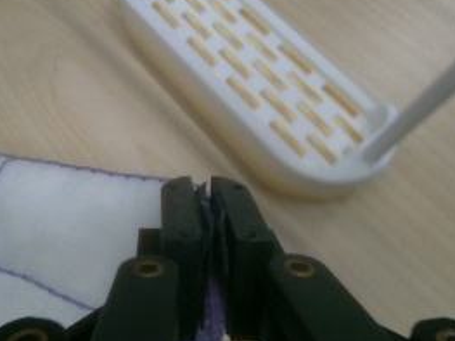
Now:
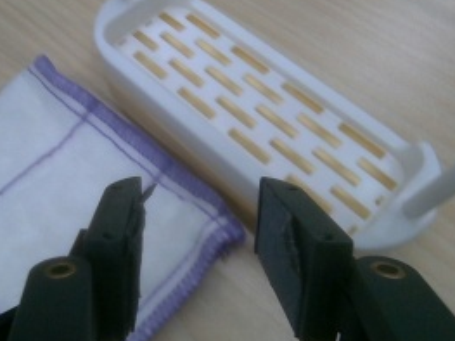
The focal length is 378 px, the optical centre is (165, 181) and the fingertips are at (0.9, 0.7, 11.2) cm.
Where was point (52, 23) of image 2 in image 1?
out of view
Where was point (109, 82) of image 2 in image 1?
[127, 26]
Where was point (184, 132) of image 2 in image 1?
[187, 72]
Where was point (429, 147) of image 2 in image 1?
[393, 109]
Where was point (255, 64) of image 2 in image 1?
[257, 26]
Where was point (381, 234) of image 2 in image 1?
[342, 175]
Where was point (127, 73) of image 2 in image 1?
[145, 19]
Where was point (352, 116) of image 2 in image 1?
[334, 79]
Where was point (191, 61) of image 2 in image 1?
[201, 16]
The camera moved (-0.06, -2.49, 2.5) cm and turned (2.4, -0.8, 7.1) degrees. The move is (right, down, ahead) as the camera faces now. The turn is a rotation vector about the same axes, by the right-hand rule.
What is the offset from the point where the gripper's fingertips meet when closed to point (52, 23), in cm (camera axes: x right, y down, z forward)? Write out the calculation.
Same point in image 1: out of view, so can't triangulate
Depth: about 21.5 cm
Right of the camera = (x - centre x) * depth / focal length = (52 - 165) * 21.5 / 378 = -6.4 cm
Down from the camera = (y - centre y) * depth / focal length = (23 - 181) * 21.5 / 378 = -9.0 cm
From the fingertips = (right, down, depth) - fingertips = (-6.4, -9.0, 21.5) - (0.9, 0.7, 11.2) = (-7.3, -9.7, 10.3) cm
Is that point where the fingertips would close? no
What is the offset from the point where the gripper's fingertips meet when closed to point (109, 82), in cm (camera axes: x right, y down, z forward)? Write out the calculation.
Same point in image 1: (127, 26)
Lens distortion: small
With the camera's turn undone = (127, 26) rotated by (-2.4, 0.8, -7.1) degrees = (115, 50)
Shift in y = 50 - 82 = -32 px
Pixels from centre = 50 - 181 = -131 px
Depth = (focal length * move down - pixels from centre * move ahead) / shift = (378 * (-2.49) - (-131) * 2.5) / (-32) = (-941.22 - (-327.5)) / (-32) = -613.72 / (-32) = 19.2 cm
Right of the camera = (x - centre x) * depth / focal length = (109 - 165) * 19.2 / 378 = -2.8 cm
Down from the camera = (y - centre y) * depth / focal length = (82 - 181) * 19.2 / 378 = -5.0 cm
From the fingertips = (right, down, depth) - fingertips = (-2.8, -5.0, 19.2) - (0.9, 0.7, 11.2) = (-3.7, -5.7, 8.0) cm
Is that point where the fingertips would close? no
